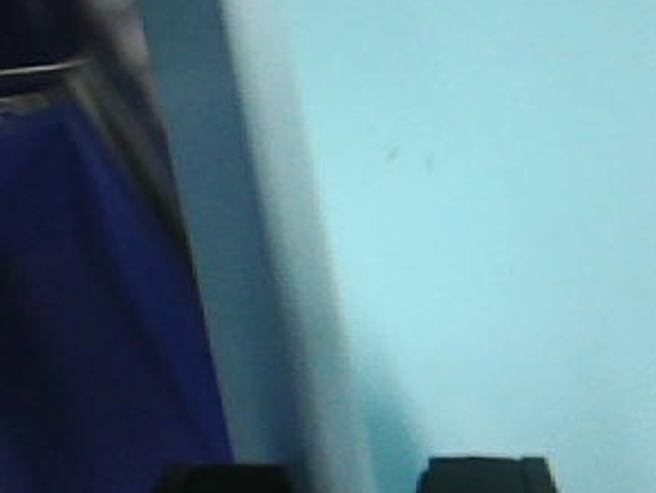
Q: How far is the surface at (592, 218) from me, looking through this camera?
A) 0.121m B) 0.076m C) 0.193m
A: C
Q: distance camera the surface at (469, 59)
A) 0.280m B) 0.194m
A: B
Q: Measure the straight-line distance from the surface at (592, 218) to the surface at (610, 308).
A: 0.016m
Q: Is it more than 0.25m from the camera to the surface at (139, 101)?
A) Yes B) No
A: A
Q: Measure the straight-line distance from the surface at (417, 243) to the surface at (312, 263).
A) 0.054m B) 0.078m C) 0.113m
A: B
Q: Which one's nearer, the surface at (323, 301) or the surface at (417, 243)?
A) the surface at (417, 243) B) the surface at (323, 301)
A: B
